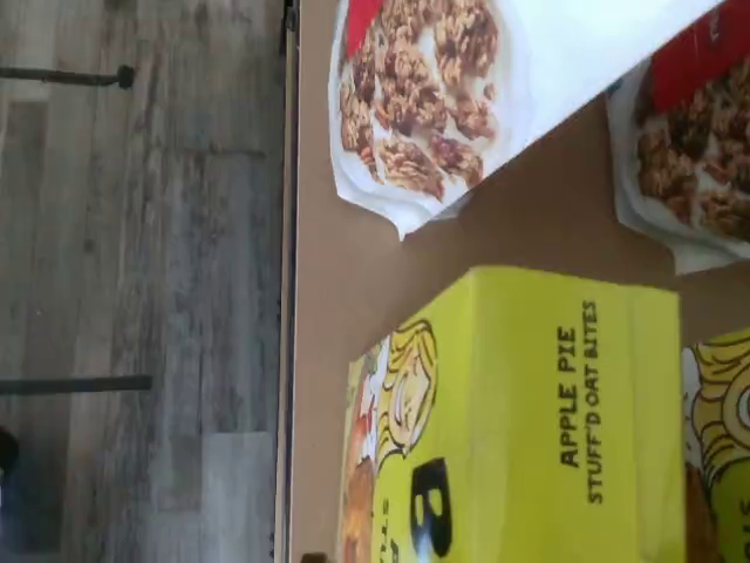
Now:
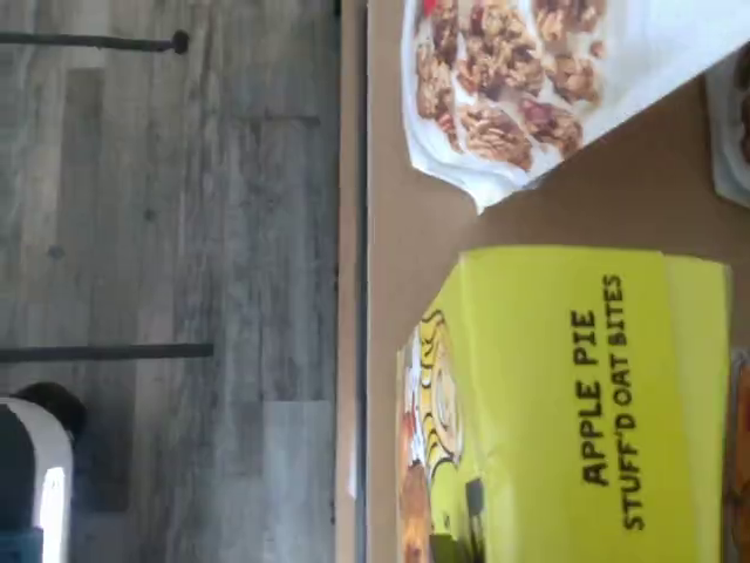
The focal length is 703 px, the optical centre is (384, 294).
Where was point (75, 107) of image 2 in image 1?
[16, 137]
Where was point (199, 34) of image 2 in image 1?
[145, 69]
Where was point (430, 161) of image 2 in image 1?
[355, 191]
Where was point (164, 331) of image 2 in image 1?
[101, 363]
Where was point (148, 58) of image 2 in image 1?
[92, 91]
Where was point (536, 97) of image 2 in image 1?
[442, 134]
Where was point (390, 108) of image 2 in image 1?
[319, 142]
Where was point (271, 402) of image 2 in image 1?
[211, 434]
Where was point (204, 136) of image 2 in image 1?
[147, 168]
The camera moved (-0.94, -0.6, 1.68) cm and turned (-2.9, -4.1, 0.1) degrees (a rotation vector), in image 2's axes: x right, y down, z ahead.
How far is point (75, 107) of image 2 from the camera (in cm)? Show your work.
In image 1: (16, 137)
Lens distortion: small
With the camera's turn undone = (16, 137) rotated by (2.9, 4.1, -0.1) degrees = (74, 106)
Parallax in x = 74 − 75 = -1 px, too small to triangulate
Depth by eye ≈ 103.5 cm
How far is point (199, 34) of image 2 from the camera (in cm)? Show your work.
In image 1: (145, 69)
Lens distortion: small
With the camera's turn undone = (145, 69) rotated by (2.9, 4.1, -0.1) degrees = (196, 35)
Parallax in x = 196 − 199 = -3 px, too small to triangulate
Depth by eye ≈ 107.4 cm
